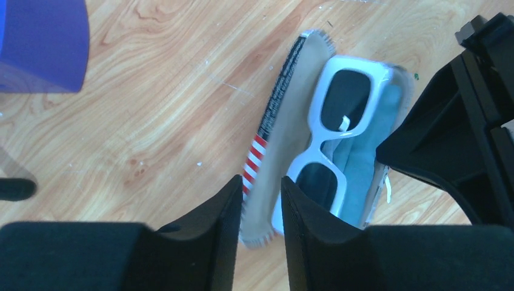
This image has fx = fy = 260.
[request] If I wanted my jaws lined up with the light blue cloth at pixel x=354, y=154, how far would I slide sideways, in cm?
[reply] right by 6
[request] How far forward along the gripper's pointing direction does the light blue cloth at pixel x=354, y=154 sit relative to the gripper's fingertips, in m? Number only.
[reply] 0.03
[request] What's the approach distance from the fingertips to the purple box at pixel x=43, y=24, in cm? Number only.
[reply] 11
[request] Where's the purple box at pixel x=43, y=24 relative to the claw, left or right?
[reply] left
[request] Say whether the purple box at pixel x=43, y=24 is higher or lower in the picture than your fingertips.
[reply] higher
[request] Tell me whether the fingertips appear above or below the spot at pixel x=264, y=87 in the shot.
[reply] below
